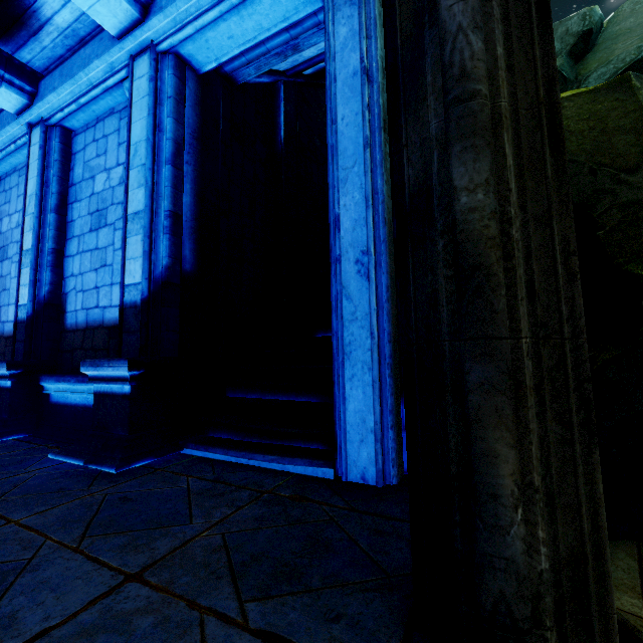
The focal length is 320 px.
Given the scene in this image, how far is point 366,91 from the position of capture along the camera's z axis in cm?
330

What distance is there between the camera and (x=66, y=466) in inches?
143

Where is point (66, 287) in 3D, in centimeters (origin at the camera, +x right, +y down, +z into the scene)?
(-457, -60, 577)

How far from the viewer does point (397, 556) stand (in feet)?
6.24

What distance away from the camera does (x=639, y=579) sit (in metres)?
1.58

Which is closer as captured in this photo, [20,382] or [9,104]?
[20,382]

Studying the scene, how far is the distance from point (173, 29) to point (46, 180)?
3.63 meters

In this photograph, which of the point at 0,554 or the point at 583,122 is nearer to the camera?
the point at 0,554

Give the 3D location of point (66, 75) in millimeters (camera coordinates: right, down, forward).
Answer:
(-4193, -4044, 5293)

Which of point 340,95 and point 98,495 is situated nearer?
point 98,495

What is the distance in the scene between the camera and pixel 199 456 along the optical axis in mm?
3904

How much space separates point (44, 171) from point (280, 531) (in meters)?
7.34

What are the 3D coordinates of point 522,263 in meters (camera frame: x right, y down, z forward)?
(0.77, -0.22, 1.23)

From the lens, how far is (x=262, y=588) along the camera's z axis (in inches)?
65.4

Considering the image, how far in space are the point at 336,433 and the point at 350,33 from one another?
4229mm

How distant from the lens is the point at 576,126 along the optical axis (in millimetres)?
2846

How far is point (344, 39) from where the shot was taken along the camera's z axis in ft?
11.4

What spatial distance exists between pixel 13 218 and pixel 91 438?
6157 millimetres

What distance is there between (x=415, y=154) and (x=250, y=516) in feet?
8.57

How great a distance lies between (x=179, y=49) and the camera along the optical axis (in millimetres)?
4555

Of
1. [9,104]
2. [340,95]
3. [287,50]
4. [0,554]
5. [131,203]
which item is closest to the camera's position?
[0,554]

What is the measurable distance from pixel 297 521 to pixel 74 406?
456cm

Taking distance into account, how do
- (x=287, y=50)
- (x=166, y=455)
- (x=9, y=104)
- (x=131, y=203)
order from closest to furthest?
(x=166, y=455) < (x=131, y=203) < (x=287, y=50) < (x=9, y=104)
